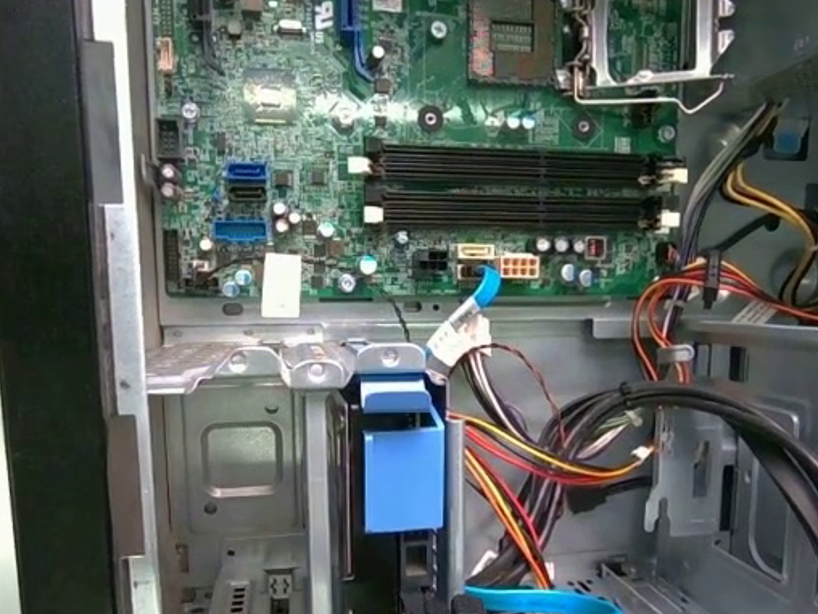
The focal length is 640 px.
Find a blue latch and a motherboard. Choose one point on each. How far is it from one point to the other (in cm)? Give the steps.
Blue latch: pixel (406, 464), depth ≈ 16.0 cm
Motherboard: pixel (388, 132), depth ≈ 28.6 cm
Difference across the image ≈ 13.2 cm
Depth difference = 28.6 − 16.0 = 12.6 cm
Total distance = √(difference across the image² + depth difference²) = √(13.2² + 12.6²) = 18.2 cm
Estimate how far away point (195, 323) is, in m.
0.287
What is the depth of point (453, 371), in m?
0.311
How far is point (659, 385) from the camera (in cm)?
27.6
